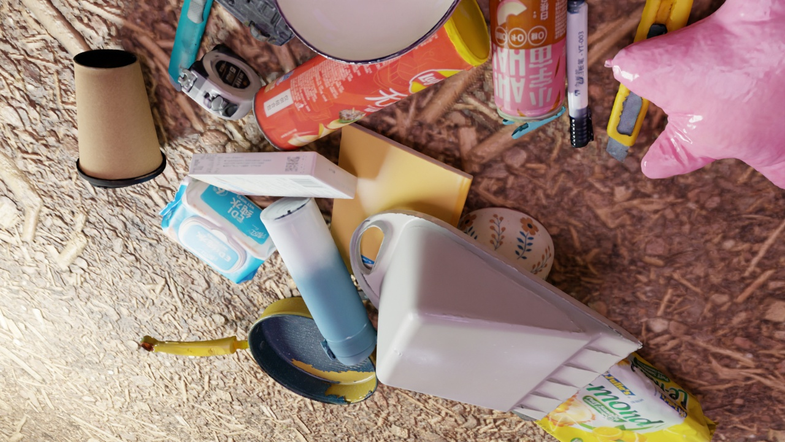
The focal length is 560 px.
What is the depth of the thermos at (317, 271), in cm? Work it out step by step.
Edges: (282, 198), (365, 359)
Real size across the view ~ 21.4 cm
Apparent size = sqrt((365 - 282)**2 + (359 - 198)**2) = 181 px
Distance = focal length * real size / apparent size = 560 * 21.4 / 181 = 66.2 cm
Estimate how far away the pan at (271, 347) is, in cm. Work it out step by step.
Edges: (144, 336), (360, 401)
Real size across the view ~ 32.6 cm
Apparent size = sqrt((360 - 144)**2 + (401 - 336)**2) = 226 px
Distance = focal length * real size / apparent size = 560 * 32.6 / 226 = 80.8 cm
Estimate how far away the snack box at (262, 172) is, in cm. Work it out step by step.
Edges: (188, 174), (356, 177)
Real size across the view ~ 17.5 cm
Apparent size = sqrt((356 - 188)**2 + (177 - 174)**2) = 168 px
Distance = focal length * real size / apparent size = 560 * 17.5 / 168 = 58.3 cm
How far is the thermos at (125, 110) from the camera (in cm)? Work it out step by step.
Edges: (112, 49), (117, 188)
Real size across the view ~ 15.0 cm
Apparent size = sqrt((117 - 112)**2 + (188 - 49)**2) = 139 px
Distance = focal length * real size / apparent size = 560 * 15.0 / 139 = 60.4 cm
